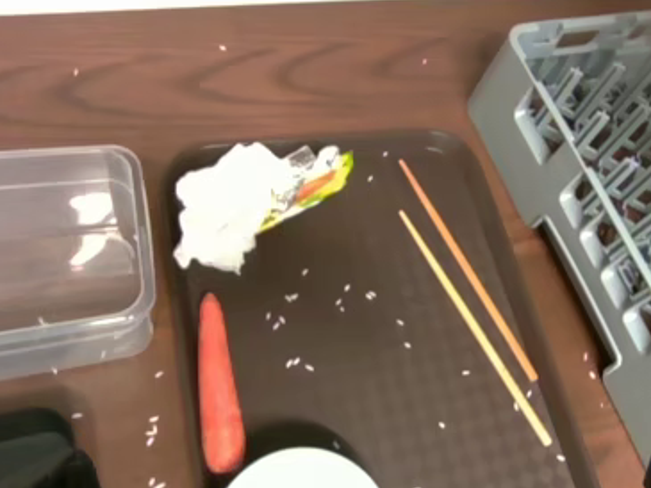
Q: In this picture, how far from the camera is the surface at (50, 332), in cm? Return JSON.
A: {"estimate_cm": 35.1}
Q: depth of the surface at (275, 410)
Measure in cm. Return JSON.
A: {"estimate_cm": 43.8}
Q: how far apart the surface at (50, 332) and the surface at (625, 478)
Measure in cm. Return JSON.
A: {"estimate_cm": 44.5}
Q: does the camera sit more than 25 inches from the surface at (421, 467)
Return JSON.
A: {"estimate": false}
